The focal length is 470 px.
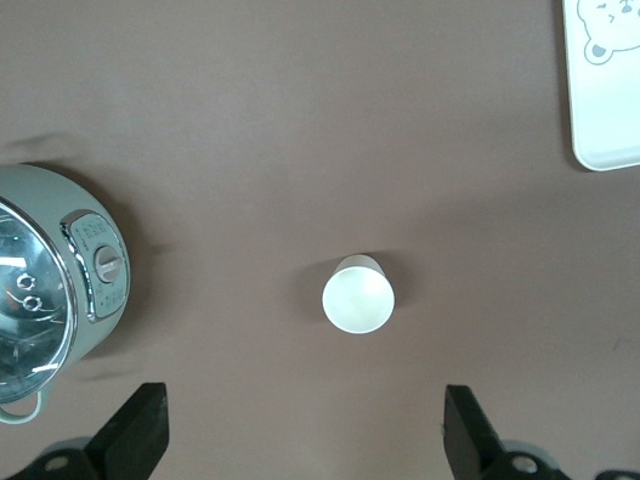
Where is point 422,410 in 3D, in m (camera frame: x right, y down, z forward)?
(0.137, 0.228, 0.628)

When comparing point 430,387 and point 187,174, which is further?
point 430,387

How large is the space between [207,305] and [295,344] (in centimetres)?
12.5

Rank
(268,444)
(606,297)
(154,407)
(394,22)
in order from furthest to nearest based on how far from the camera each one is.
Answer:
(268,444) → (606,297) → (394,22) → (154,407)

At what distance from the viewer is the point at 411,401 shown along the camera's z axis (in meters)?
0.62

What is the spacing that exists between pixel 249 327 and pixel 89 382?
24.1 centimetres

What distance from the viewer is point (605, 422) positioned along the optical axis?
2.008 ft

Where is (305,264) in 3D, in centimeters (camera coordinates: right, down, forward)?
(-1.8, 3.0, 59.0)

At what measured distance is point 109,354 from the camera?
640 mm

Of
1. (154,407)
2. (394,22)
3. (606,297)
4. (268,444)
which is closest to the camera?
(154,407)

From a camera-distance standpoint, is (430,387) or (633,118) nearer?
(633,118)

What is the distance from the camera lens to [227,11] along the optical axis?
1.715ft

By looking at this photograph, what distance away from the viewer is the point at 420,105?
0.53 meters

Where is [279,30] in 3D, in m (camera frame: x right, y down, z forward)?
(-0.045, -0.234, 0.524)

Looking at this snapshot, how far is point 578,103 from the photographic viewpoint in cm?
51.5

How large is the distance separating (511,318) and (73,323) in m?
0.51

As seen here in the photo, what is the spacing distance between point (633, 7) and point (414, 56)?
0.778 feet

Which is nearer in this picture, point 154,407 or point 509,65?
point 154,407

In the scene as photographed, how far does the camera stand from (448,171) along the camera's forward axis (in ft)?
1.80

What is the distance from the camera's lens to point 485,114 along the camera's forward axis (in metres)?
0.53

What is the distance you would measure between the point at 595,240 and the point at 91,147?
2.030 ft

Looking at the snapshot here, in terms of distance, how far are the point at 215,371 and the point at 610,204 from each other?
1.766ft

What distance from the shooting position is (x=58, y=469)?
0.342 ft
